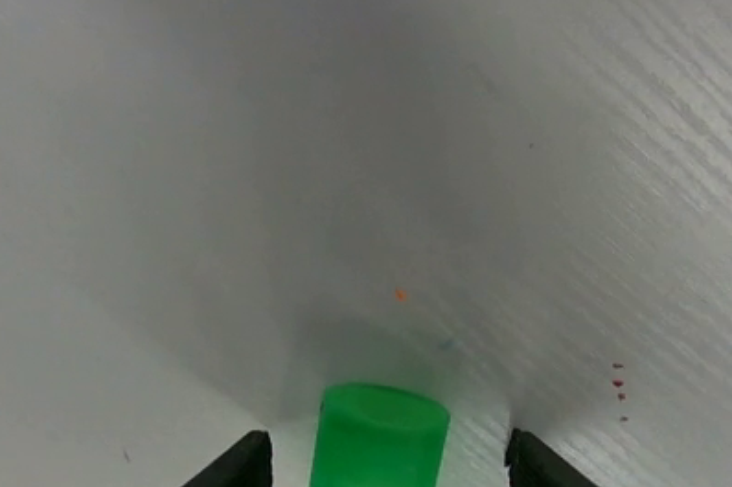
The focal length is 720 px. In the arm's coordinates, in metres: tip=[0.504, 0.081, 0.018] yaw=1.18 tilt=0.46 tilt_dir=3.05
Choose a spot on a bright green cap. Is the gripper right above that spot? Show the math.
Bright green cap: at (377, 465)
Where the gripper would land: (386, 444)
Offset right in the image ~ 0.000 m
Offset up in the image ~ 0.000 m
Image right, in the arm's axes = (cos(yaw), sin(yaw)) = (cos(1.18), sin(1.18)) = (0.381, 0.925)
Image up, in the arm's axes = (-sin(yaw), cos(yaw)) = (-0.925, 0.381)
Move = offset right * image right + offset up * image up = 0.000 * (0.381, 0.925) + 0.000 * (-0.925, 0.381) = (0.000, 0.000) m
Goal = tip + move = (0.504, 0.081) + (0.000, 0.000) = (0.504, 0.081) m
Length of the move = sqrt(0.000**2 + 0.000**2) = 0.000 m
Lined up (within 0.02 m)? 0.000 < 0.02, so yes
